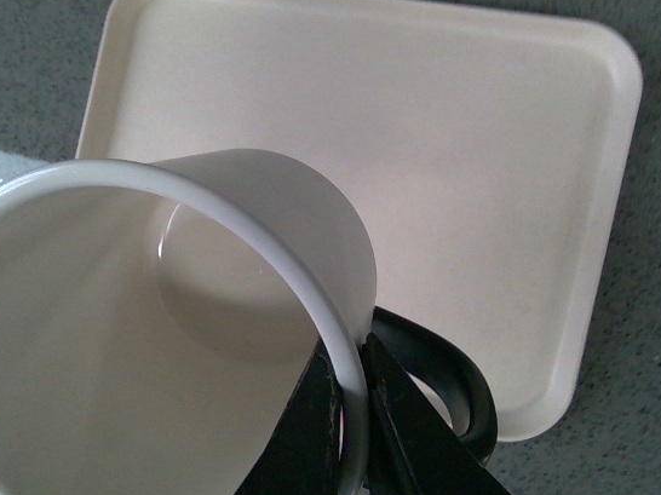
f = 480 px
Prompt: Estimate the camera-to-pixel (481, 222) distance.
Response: about 26.6 cm

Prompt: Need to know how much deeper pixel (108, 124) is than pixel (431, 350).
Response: about 16.8 cm

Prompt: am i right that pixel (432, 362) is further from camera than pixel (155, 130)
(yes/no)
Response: no

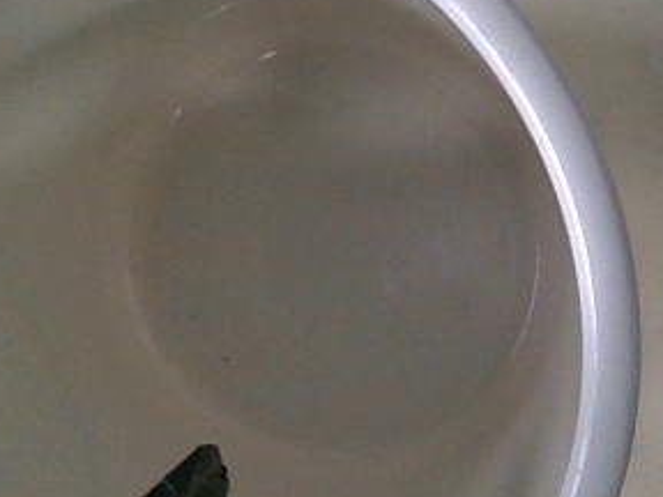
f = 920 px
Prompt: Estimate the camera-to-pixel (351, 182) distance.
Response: about 16.8 cm

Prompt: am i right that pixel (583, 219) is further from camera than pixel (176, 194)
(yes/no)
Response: no

